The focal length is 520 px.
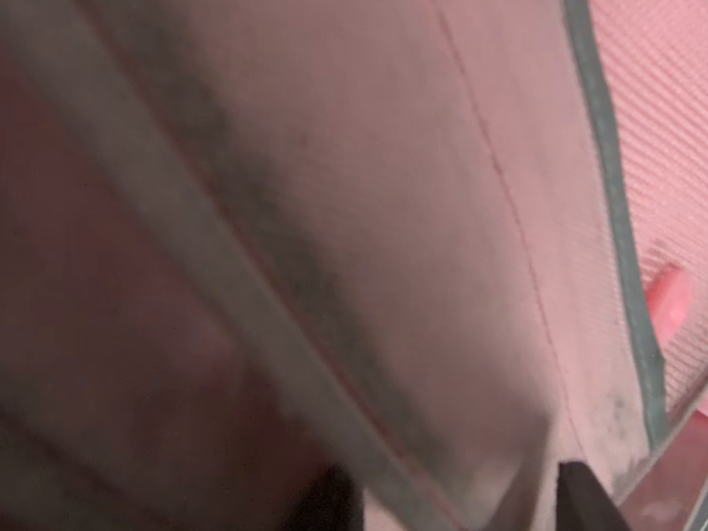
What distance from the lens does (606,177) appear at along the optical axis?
0.082 metres

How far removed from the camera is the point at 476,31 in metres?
0.060

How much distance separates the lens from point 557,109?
70 mm

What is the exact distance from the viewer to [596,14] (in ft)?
0.223

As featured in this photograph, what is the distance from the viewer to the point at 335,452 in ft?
0.297

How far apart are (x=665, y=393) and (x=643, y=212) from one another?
0.054 m

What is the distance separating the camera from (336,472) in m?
0.093

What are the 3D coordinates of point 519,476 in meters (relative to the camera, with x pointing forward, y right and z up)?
(0.108, 0.035, -0.040)

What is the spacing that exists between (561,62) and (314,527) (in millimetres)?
72

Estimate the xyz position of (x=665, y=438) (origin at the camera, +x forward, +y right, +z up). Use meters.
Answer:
(0.132, 0.083, -0.043)

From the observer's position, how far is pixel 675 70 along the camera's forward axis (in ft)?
0.269

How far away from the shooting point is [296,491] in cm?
9.4

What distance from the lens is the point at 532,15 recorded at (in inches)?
2.42

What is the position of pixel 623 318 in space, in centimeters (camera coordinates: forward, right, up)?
(10.2, 5.6, -1.0)

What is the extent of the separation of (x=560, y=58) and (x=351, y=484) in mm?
73
